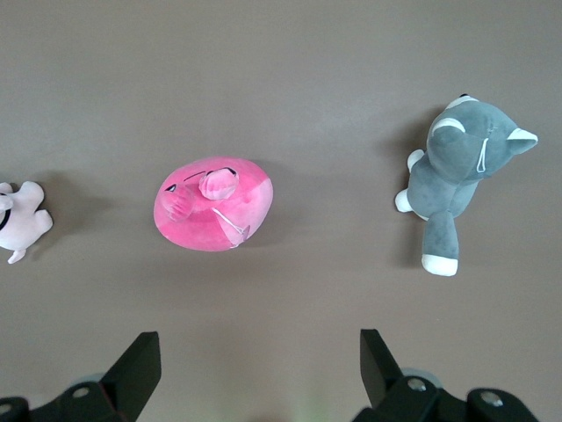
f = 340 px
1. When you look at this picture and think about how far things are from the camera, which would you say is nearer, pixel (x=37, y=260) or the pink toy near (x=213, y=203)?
The pink toy near (x=213, y=203).
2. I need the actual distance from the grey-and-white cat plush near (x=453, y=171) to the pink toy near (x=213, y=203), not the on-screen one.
342 millimetres.
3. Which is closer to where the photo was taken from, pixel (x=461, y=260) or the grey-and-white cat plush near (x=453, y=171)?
The grey-and-white cat plush near (x=453, y=171).
